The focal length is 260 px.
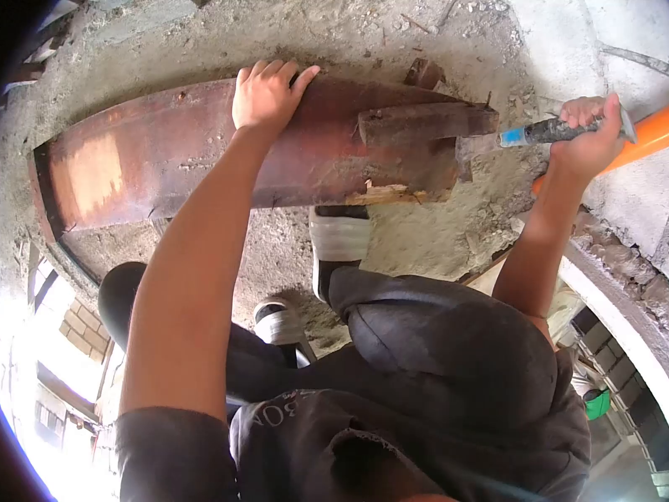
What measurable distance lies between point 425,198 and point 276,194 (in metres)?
0.29

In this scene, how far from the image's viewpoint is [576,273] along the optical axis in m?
0.38

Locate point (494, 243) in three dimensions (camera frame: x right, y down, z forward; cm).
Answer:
(44.2, -2.2, 61.3)

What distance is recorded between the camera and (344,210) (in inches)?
18.43

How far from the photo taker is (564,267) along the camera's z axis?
0.42m

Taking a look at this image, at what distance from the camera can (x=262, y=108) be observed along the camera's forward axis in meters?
0.29

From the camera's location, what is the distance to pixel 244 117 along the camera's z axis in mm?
304

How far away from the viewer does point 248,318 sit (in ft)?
2.13

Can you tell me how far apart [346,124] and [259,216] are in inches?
9.81

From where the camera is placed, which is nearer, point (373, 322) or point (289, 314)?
point (373, 322)

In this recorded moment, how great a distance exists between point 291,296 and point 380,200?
0.31m

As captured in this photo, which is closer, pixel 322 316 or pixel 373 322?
pixel 373 322

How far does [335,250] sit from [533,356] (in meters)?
0.41

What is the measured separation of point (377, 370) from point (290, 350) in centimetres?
41.4

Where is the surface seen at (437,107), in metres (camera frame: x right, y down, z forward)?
(0.147, -0.215, 0.317)

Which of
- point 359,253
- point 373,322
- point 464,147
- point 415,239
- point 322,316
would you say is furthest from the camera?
point 322,316

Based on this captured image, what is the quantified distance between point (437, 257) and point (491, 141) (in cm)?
36.9

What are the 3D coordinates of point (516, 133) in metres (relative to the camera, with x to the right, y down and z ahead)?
(0.237, -0.159, 0.252)

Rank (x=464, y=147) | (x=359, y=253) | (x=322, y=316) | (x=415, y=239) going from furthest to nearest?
1. (x=322, y=316)
2. (x=415, y=239)
3. (x=359, y=253)
4. (x=464, y=147)

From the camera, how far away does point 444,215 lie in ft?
1.86

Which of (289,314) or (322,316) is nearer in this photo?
(289,314)

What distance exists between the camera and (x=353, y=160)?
402 millimetres

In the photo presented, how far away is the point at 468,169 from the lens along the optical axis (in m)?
0.38
